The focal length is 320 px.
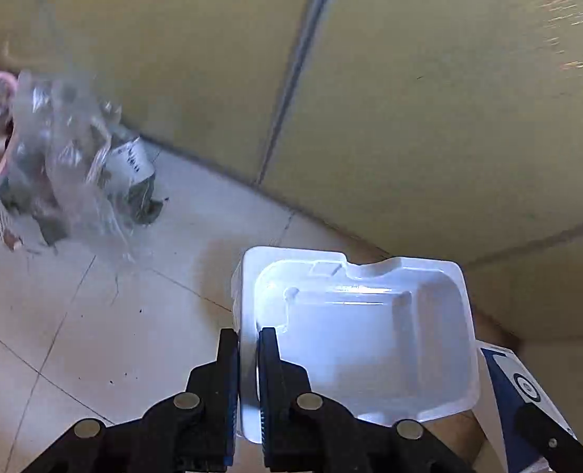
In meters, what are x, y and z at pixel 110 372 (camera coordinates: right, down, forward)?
(-0.320, 0.243, 0.477)

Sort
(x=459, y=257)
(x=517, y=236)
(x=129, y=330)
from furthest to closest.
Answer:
(x=129, y=330) → (x=459, y=257) → (x=517, y=236)

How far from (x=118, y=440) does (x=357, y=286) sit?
11.5 centimetres

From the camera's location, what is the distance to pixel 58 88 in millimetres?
363

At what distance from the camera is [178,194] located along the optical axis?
591 mm

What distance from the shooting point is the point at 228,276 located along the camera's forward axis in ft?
1.880

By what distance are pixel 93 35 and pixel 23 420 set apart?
0.696 metres

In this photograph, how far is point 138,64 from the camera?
13.42 inches

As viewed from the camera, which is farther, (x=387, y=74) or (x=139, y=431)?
(x=387, y=74)

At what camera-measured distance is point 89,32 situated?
292 millimetres

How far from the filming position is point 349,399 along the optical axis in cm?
12.9

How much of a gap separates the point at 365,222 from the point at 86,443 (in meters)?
0.492

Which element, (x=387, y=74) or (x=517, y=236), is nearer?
(x=387, y=74)

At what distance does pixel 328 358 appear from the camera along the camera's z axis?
134 millimetres

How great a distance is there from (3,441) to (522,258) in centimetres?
99.5

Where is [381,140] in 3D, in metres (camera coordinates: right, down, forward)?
(0.097, -0.101, 0.324)

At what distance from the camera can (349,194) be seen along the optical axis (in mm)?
454

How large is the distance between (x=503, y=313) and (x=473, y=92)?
0.512 m

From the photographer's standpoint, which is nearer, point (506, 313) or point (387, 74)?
point (387, 74)

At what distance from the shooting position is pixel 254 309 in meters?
0.113

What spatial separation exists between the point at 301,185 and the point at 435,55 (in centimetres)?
31.1

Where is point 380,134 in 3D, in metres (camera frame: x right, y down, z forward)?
(0.094, -0.105, 0.315)

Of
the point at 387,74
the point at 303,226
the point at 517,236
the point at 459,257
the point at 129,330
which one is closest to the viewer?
the point at 387,74
